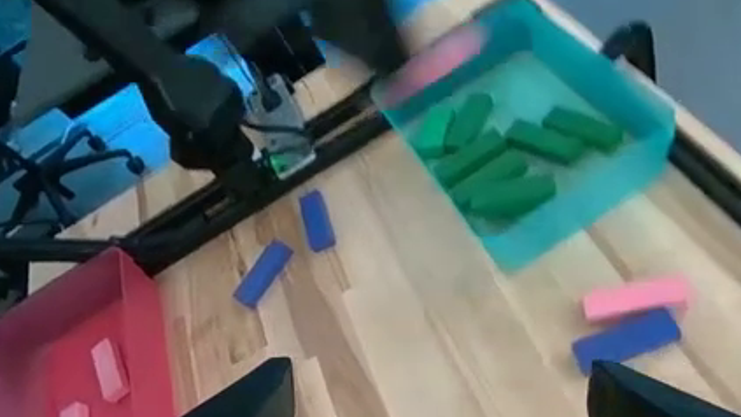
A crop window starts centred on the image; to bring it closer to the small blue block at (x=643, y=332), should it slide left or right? right
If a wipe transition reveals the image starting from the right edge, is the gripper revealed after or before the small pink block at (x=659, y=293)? after
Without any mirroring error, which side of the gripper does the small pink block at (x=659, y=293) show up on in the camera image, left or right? right
